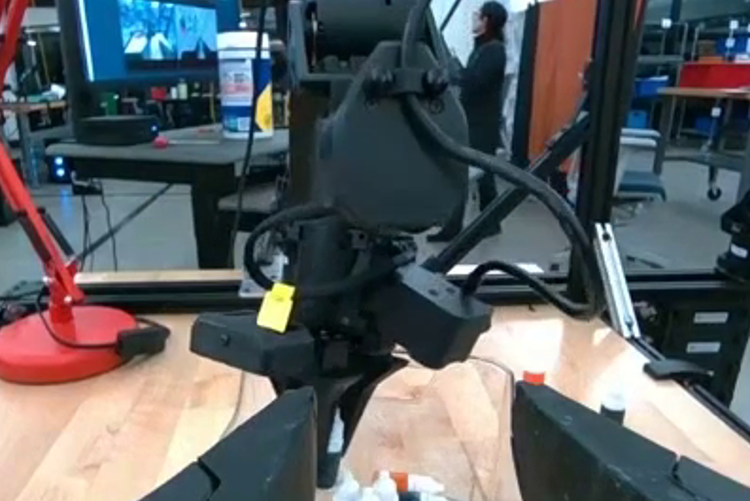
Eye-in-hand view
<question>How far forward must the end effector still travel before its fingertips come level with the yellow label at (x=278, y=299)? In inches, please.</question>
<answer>about 7.7 inches</answer>
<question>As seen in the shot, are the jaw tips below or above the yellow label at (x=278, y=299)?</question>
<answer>below</answer>
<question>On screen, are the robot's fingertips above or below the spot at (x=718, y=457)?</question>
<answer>above</answer>
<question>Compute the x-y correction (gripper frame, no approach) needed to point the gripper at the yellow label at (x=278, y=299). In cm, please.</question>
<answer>4.9 centimetres left and 5.4 centimetres down</answer>
